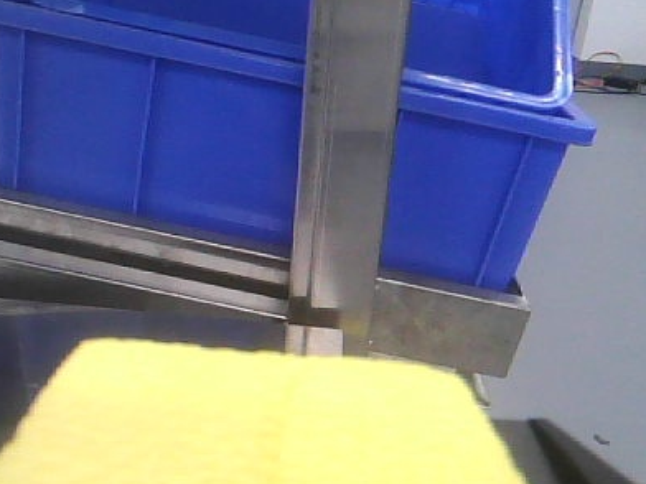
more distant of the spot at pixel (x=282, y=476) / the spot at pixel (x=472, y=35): the spot at pixel (x=472, y=35)
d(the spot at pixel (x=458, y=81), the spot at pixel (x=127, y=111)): 0.26 m
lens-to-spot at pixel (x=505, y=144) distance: 0.64 m
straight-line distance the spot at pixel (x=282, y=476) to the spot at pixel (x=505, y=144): 0.58 m
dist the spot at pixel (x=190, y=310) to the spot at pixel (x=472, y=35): 0.48 m
